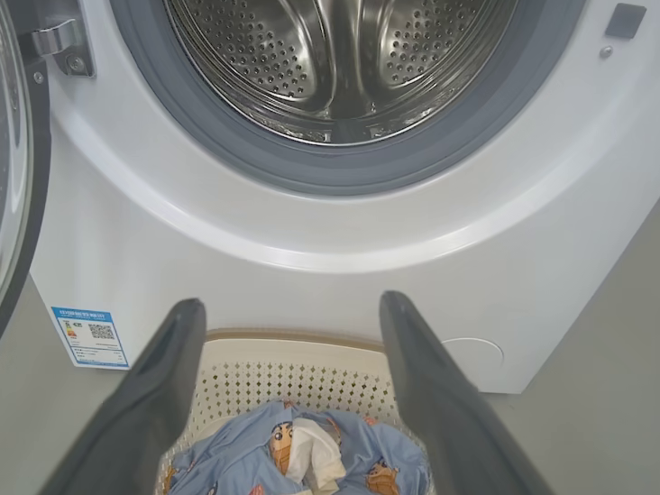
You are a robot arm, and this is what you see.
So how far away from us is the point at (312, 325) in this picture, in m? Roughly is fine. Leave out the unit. 0.48
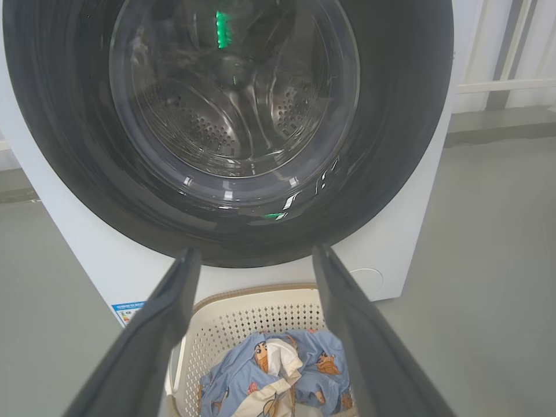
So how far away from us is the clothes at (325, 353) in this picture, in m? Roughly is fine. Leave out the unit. 0.48
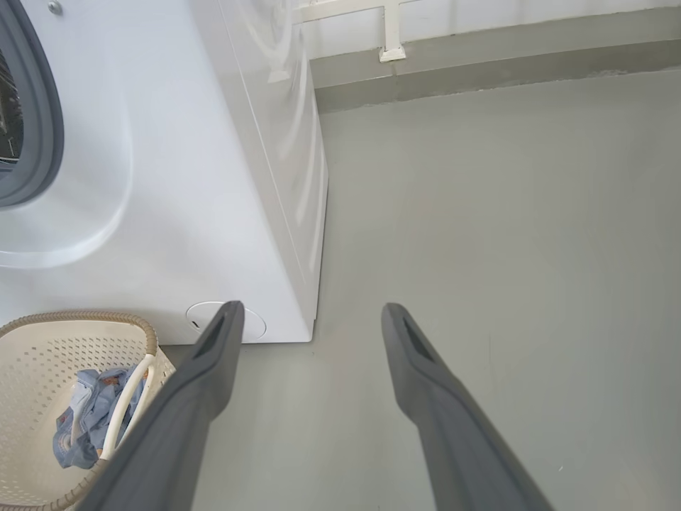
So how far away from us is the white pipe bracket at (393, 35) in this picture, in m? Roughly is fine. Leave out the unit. 0.94
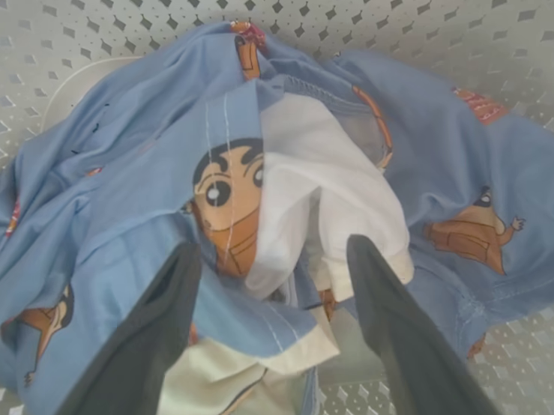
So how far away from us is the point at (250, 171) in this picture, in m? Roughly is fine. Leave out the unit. 0.11
